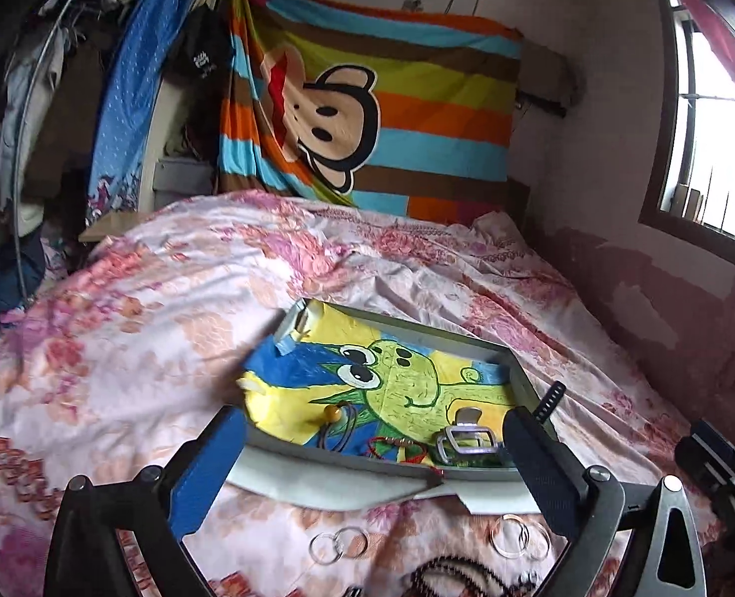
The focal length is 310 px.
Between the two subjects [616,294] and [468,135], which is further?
[468,135]

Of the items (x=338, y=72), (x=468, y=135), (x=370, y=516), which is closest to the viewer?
(x=370, y=516)

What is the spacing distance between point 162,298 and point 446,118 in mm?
1544

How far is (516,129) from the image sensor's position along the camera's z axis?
57.81 inches

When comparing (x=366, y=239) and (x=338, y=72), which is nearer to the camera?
(x=366, y=239)

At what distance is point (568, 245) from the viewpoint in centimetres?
127.8

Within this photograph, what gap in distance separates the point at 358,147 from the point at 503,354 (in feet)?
4.17

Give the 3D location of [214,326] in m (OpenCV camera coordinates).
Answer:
(-0.182, 0.031, 0.333)

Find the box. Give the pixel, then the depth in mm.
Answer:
(520, 376), 415 mm

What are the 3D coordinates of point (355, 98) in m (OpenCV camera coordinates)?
(-0.065, -0.969, 1.252)

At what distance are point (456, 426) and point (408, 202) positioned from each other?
140.0 cm

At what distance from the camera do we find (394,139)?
1391 mm

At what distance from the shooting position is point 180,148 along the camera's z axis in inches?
42.29

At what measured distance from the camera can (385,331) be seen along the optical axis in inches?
18.53

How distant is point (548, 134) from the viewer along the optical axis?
4.860ft

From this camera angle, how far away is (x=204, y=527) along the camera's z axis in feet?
0.52

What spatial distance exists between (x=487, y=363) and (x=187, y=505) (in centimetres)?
48.4

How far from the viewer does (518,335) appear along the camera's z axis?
675 millimetres
